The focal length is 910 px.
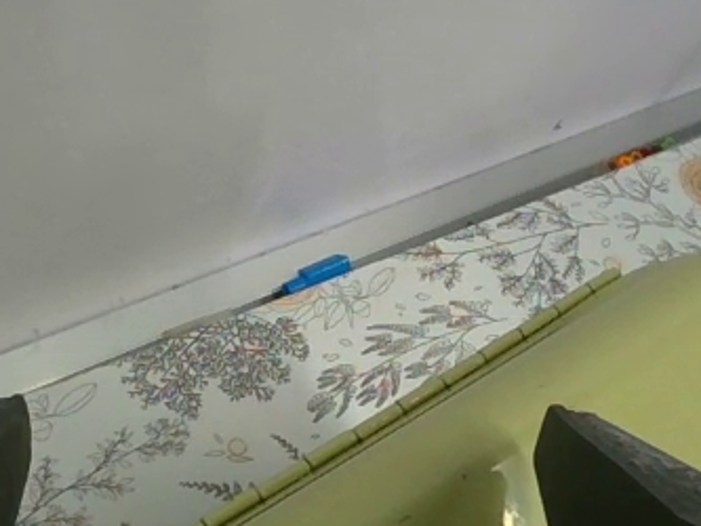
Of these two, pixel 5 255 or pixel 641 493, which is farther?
pixel 5 255

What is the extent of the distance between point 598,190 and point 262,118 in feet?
0.725

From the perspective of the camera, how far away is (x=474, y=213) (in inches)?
18.98

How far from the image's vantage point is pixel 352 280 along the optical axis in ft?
1.388

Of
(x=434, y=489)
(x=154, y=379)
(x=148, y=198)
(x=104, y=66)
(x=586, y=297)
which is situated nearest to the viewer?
(x=434, y=489)

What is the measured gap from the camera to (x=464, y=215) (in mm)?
480

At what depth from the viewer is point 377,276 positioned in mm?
428

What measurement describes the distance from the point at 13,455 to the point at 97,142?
0.610 ft

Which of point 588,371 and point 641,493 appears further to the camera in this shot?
point 588,371

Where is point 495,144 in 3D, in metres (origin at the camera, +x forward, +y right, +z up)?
(0.483, 0.075, 0.062)

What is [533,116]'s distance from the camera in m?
0.484

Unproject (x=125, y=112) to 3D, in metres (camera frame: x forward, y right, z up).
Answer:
(0.301, -0.075, 0.050)

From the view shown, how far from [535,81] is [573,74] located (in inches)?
1.19

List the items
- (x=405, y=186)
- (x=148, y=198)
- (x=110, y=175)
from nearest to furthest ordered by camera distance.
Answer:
(x=110, y=175) → (x=148, y=198) → (x=405, y=186)

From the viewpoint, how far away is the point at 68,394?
1.180 feet

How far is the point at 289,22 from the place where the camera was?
310 mm

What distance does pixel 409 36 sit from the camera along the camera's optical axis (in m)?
0.358

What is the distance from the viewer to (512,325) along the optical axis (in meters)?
0.430

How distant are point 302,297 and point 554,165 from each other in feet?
0.610

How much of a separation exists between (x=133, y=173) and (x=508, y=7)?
169 millimetres

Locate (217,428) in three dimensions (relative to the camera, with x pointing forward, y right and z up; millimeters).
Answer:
(366, -55, -68)

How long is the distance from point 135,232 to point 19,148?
0.270ft

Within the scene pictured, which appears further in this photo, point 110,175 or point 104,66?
point 110,175
